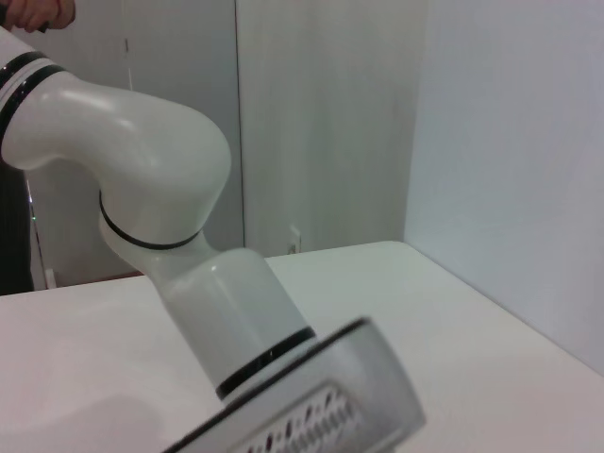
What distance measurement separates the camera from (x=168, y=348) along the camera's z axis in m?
0.582

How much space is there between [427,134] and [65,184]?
1391 mm

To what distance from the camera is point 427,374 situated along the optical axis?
1.831ft

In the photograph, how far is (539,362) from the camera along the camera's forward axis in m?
0.584

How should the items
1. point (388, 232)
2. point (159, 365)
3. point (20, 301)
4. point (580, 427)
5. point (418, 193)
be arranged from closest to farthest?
point (580, 427), point (159, 365), point (20, 301), point (418, 193), point (388, 232)

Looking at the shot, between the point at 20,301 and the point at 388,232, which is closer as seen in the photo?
the point at 20,301

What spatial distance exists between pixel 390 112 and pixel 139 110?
2.930ft

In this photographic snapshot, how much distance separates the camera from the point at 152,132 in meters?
0.309

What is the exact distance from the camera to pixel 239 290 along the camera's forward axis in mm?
329

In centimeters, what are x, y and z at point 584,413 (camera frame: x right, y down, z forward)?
(24.6, 16.5, 51.3)

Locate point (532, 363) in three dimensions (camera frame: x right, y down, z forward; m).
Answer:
(0.226, 0.137, 0.581)

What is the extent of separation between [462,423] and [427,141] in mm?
407

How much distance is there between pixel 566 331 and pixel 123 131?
19.48 inches

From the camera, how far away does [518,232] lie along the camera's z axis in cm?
64.5

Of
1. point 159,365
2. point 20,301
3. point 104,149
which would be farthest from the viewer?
point 20,301

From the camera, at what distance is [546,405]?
1.713ft

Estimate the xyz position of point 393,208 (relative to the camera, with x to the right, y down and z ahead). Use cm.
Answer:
(17.6, -4.2, 118.5)

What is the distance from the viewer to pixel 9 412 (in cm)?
48.7

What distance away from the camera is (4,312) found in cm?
63.1

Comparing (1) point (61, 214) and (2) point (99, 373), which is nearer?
(2) point (99, 373)

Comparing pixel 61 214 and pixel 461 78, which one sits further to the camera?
pixel 61 214

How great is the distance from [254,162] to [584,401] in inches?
60.02

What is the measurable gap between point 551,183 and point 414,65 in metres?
0.538
